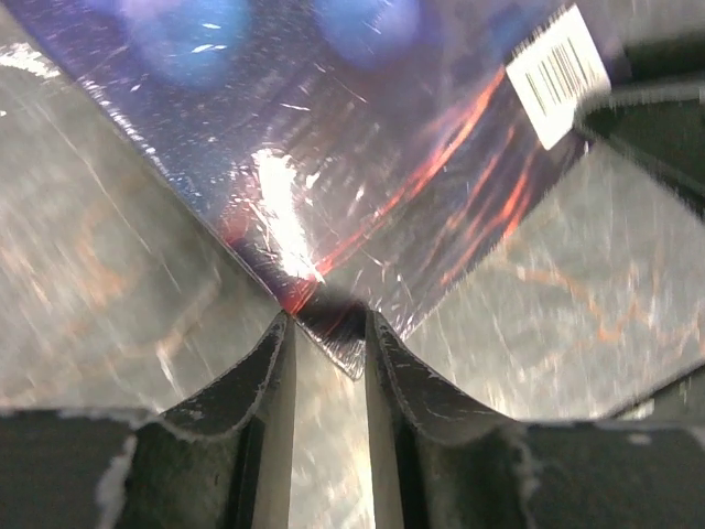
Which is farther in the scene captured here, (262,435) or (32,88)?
(32,88)

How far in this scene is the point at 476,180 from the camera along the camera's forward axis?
0.517 ft

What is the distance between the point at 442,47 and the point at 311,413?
12.9 cm

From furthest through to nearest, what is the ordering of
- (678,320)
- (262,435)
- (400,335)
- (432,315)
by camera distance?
(678,320)
(432,315)
(400,335)
(262,435)

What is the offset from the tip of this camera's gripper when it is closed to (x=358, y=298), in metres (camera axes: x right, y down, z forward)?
(0.008, -0.009, 0.000)

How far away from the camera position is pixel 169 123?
12.5 centimetres

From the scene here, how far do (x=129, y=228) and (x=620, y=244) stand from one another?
20.0 centimetres

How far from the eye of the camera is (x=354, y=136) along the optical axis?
14.1 centimetres

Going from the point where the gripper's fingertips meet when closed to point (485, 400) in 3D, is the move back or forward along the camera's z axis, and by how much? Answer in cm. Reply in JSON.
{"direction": "forward", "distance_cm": 5.0}

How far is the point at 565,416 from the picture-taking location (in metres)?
0.218

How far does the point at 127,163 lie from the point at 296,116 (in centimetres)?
5.0

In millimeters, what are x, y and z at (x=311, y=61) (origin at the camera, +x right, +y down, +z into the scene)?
(-12, -57, 134)

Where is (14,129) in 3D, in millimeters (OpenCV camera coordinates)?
(-89, -36, 123)

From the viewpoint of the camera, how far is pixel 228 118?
12.9 cm

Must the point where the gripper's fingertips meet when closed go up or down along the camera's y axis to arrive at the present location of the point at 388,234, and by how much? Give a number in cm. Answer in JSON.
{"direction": "up", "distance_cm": 2.8}

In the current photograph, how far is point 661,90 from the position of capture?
0.148 metres

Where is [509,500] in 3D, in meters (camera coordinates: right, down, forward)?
(0.011, 0.017, 0.035)

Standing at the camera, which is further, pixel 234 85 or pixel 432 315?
pixel 432 315

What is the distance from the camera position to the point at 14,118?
12.2 cm

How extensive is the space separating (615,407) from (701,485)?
230 mm

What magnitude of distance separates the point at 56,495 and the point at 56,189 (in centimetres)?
12.2

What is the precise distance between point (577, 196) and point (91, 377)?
0.192 metres

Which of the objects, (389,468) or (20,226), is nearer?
(389,468)

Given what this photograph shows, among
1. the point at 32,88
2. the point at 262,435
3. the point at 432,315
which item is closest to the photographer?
the point at 262,435

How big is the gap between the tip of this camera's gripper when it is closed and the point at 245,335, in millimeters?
31

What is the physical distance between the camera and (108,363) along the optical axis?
0.141 m

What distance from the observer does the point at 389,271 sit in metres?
0.152
